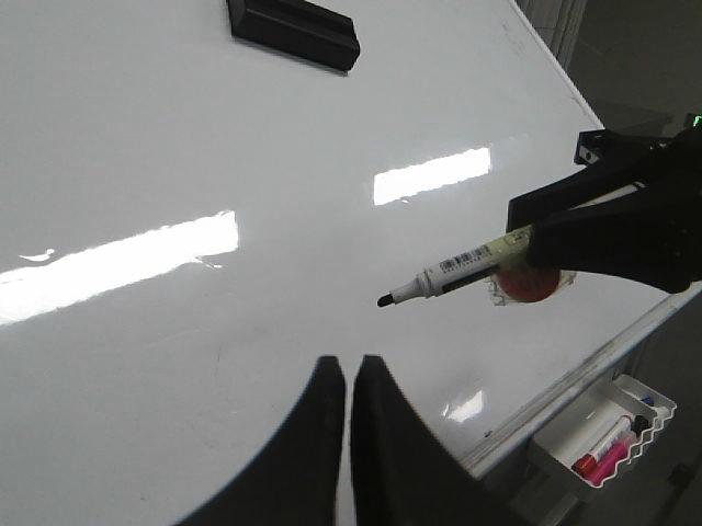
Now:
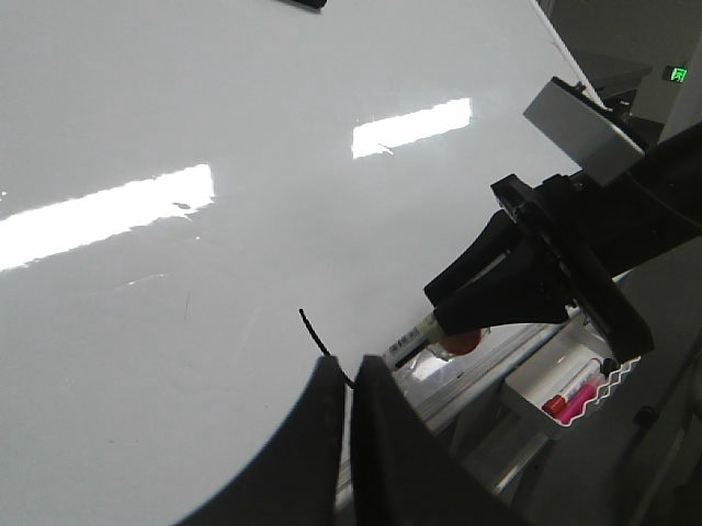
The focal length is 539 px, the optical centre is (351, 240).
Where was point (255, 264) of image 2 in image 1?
[278, 316]
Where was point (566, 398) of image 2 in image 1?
[597, 457]
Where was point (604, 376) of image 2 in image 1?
[636, 434]
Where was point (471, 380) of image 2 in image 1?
[499, 439]
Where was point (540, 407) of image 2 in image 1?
[569, 466]
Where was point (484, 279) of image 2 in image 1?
moved
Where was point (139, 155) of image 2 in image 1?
[170, 208]
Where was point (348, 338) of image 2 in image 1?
hidden
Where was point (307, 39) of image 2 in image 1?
[332, 96]
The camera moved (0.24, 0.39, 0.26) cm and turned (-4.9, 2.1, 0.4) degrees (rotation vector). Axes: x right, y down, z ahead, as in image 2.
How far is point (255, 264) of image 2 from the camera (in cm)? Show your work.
In image 1: (278, 316)
Lens distortion: small
Corrected for the turn = (278, 316) rotated by (4.9, -2.1, -0.4) degrees = (259, 270)
Disparity in y = 270 - 264 = 6 px, too small to triangulate
Depth ~ 34.3 cm
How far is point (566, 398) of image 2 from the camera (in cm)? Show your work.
In image 1: (597, 457)
Lens distortion: small
Corrected for the turn = (597, 457) rotated by (4.9, -2.1, -0.4) degrees = (568, 401)
Disparity in y = 401 - 398 = 3 px, too small to triangulate
Depth ~ 64.2 cm
